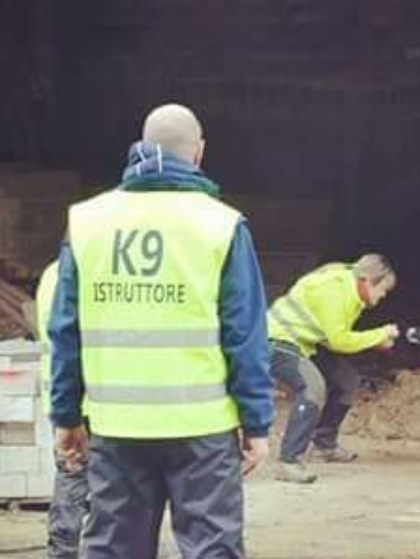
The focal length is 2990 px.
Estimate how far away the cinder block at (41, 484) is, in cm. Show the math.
Edges: (40, 472), (40, 500)
True size ≈ 15.8 cm
Apparent size = 500 - 472 = 28 px
Depth = focal length × true size / apparent size = 2990 × 15.8 / 28 = 1687.2 cm
